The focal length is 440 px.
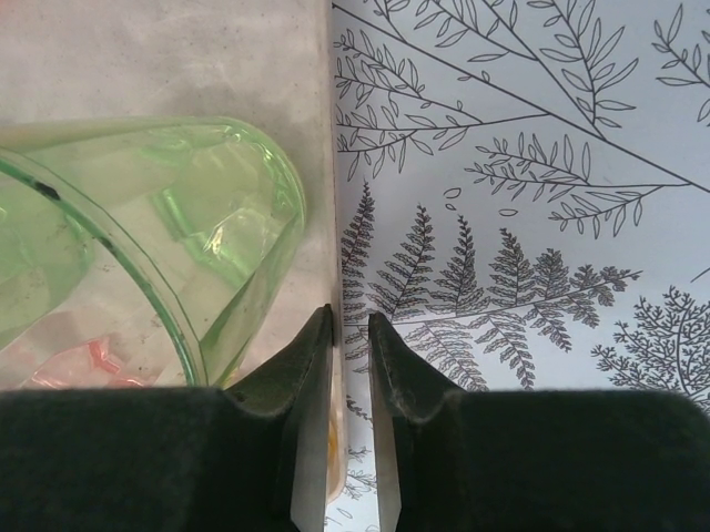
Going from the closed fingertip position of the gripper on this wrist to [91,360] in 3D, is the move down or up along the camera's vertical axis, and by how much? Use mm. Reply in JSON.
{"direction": "down", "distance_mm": 24}

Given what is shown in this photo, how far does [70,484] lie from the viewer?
31 mm

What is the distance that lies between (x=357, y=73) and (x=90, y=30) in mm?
87

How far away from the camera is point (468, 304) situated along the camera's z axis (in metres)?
0.144

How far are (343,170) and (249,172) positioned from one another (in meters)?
0.030

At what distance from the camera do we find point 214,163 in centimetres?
13.8

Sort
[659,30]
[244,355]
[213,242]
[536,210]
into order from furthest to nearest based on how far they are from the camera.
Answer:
[244,355], [213,242], [536,210], [659,30]

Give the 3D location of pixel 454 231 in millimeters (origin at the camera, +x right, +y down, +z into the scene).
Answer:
(30, -10, 133)

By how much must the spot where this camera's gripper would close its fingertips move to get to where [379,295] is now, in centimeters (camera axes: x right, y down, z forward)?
(1.0, -0.8, 0.2)

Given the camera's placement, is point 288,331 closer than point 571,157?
No

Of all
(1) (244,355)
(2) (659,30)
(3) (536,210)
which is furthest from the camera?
(1) (244,355)

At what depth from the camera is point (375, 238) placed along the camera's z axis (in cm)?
14.2

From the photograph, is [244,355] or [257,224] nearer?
[257,224]

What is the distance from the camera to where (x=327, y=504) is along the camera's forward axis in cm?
21.6

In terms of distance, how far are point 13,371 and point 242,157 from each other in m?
0.163

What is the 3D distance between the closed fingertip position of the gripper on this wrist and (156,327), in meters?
0.086

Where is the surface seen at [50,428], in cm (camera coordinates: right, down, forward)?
(-2.4, 1.3, 3.3)

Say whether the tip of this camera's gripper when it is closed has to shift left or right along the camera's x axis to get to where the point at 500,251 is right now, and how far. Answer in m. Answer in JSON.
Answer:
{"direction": "right", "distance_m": 0.045}

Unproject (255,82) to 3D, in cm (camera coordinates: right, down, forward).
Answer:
(-3.0, -5.4, 12.9)

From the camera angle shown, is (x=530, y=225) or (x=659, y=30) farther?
(x=530, y=225)

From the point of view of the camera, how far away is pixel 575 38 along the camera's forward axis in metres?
0.103

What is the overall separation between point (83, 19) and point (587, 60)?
0.478ft

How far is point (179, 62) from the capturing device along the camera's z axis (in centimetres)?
13.2

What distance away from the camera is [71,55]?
14.0 cm

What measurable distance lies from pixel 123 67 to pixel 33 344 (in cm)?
13.2

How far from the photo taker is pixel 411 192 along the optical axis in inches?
5.18

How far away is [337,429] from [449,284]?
85 millimetres
